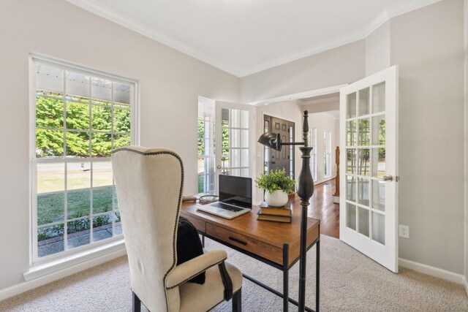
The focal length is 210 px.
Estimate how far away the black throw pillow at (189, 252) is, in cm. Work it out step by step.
Edges: (187, 219), (191, 282)
Actual size ≈ 32.8 cm
Apparent size = √((191 − 187)² + (282 − 219)²) = 63 px
Distance from the camera = focal length × actual size / apparent size = 210 × 32.8 / 63 = 109.3 cm
